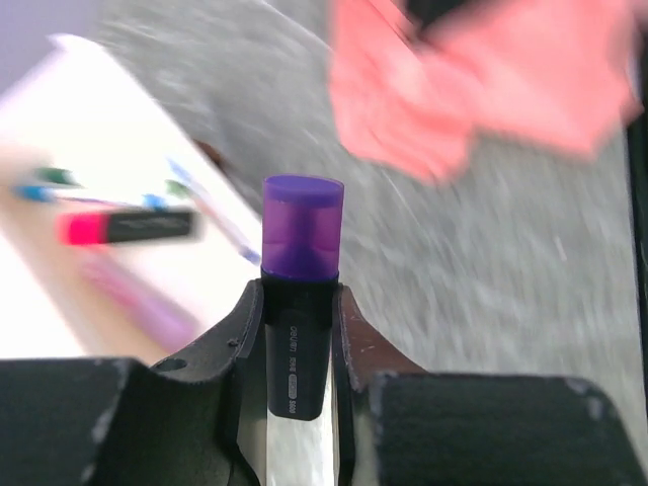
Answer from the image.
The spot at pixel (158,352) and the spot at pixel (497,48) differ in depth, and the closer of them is the spot at pixel (158,352).
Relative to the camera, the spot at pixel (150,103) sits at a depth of 268 mm.
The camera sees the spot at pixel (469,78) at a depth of 422 mm.
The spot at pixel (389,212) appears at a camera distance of 459 mm.
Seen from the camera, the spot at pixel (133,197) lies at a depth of 320 mm.
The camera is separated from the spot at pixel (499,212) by 443 mm.
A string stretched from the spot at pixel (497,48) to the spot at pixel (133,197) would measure 410 mm.
